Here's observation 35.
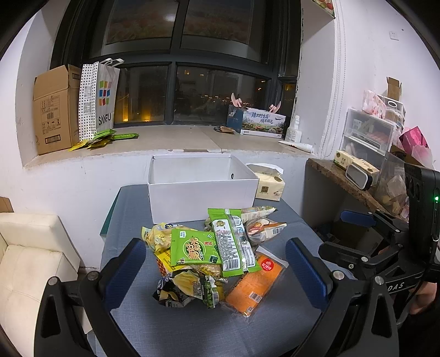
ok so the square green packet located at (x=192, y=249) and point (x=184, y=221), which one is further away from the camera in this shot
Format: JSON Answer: {"result": "point (x=184, y=221)"}
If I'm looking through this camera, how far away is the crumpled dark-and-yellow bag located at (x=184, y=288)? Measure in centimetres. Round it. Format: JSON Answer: {"result_cm": 22}
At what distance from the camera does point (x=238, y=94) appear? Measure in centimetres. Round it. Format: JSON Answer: {"result_cm": 103}
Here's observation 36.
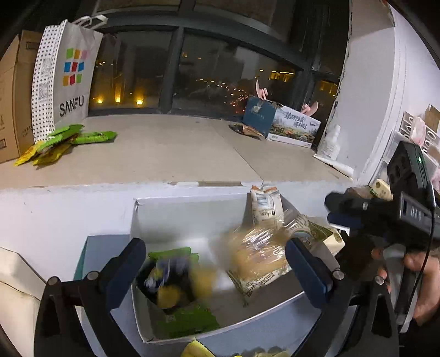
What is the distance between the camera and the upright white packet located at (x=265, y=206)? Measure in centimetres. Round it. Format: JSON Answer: {"result_cm": 29}
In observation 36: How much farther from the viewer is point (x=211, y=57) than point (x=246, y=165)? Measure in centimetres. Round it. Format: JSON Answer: {"result_cm": 20}
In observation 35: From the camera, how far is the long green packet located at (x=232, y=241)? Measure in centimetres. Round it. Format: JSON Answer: {"result_cm": 31}
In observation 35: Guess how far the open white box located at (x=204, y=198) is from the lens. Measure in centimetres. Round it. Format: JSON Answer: {"result_cm": 42}
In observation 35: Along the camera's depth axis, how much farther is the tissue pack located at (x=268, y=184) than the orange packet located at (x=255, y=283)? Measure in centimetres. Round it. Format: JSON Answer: {"result_cm": 27}
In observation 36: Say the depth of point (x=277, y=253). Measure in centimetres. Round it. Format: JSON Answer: {"result_cm": 25}
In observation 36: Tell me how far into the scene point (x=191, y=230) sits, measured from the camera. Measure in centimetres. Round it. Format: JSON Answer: {"result_cm": 32}
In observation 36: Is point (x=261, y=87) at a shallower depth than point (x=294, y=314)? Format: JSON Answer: {"result": false}
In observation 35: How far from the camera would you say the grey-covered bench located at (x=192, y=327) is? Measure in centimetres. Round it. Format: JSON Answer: {"result_cm": 21}
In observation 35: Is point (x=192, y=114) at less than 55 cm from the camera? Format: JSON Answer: {"result": false}
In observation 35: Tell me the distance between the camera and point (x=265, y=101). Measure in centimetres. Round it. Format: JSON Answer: {"result_cm": 109}
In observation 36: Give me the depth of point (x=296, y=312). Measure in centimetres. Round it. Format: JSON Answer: {"result_cm": 23}
